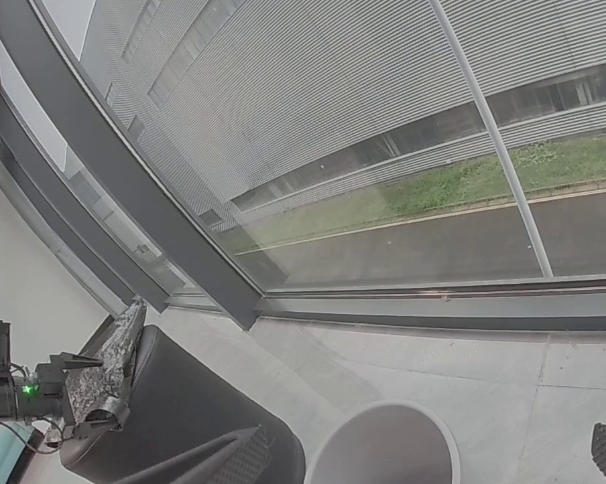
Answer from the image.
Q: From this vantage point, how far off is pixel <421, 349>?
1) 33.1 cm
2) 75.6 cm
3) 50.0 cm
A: 2
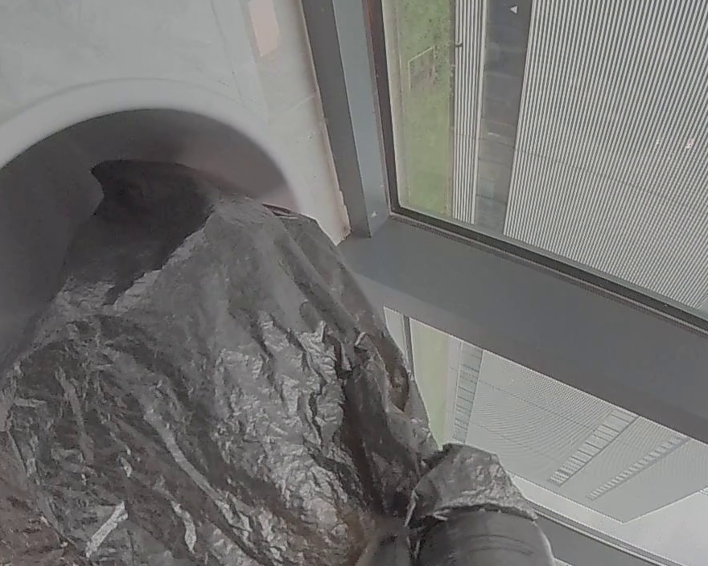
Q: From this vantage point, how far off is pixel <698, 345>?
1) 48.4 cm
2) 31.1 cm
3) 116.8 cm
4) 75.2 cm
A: 1
